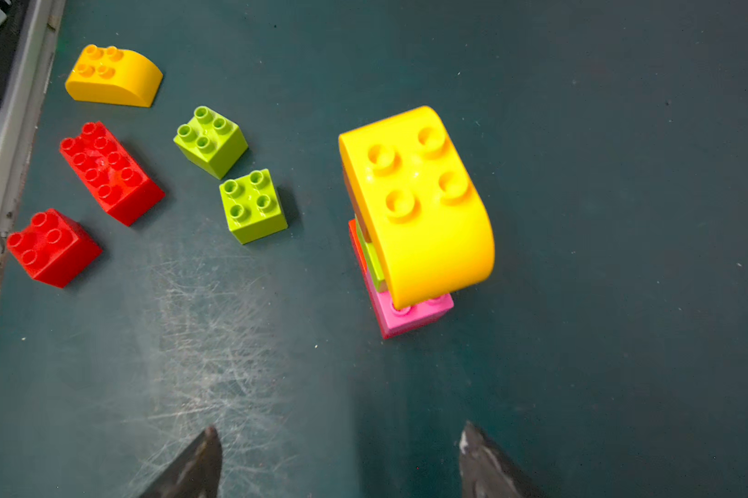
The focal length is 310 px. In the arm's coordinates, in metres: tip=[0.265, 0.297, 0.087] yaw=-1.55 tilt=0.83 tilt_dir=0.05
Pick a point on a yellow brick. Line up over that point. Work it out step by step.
Yellow brick: pixel (415, 200)
Going straight down, the gripper lands at: (336, 427)
Offset right in the picture ≈ 0.026 m
Offset up in the picture ≈ 0.066 m
Picture right, in the arm's axes = (cos(yaw), sin(yaw)) = (cos(-1.55), sin(-1.55)) = (0.021, -1.000)
Picture up, in the arm's axes = (-sin(yaw), cos(yaw)) = (1.000, 0.021)
Move = offset right × picture right + offset up × picture up = 0.026 × (0.021, -1.000) + 0.066 × (1.000, 0.021) = (0.067, -0.025) m
Goal = tip + move = (0.265, 0.297) + (0.067, -0.025) = (0.332, 0.272) m
Distance to move = √(0.067² + (-0.025)²) = 0.072 m
Already lined up (within 0.02 m)? 0.072 ≥ 0.02, so no
